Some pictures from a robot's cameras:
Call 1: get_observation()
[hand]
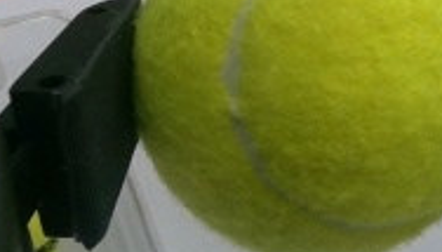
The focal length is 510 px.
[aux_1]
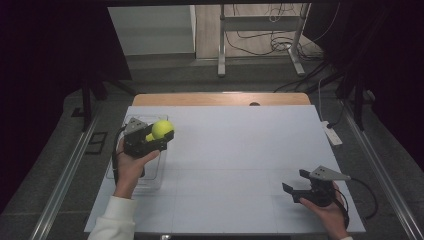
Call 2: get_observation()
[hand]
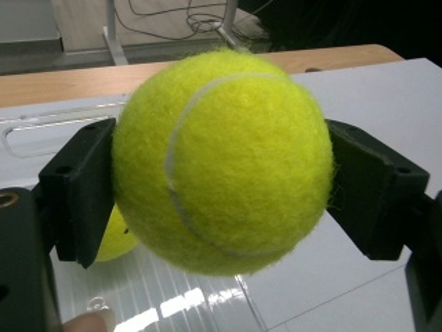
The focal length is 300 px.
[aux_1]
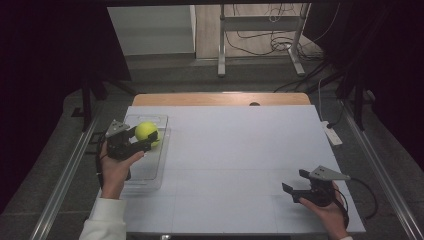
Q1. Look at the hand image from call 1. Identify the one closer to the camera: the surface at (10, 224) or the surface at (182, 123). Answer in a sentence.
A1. The closer one is the surface at (10, 224).

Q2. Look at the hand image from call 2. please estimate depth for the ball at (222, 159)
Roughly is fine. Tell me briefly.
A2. About 3 inches.

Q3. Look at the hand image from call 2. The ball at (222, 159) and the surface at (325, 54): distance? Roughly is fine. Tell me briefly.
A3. 24 inches or so.

